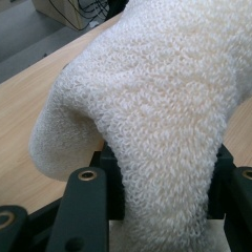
Guess how far the point at <55, 46> is from the lens. Use millimetres. Tell me briefly. 1599 mm or so.
Can you tell me whether the point at <18, 25> or the point at <71, 214> is closer to the camera? Tell me briefly. Closer: the point at <71, 214>
distance camera the towel at <173, 105>
Use millimetres. Tell me briefly. Maybe 76 mm.
how far between the towel at <173, 105> and the point at <119, 168>
Use millimetres. Answer in a sentence. My estimate is 29 mm.
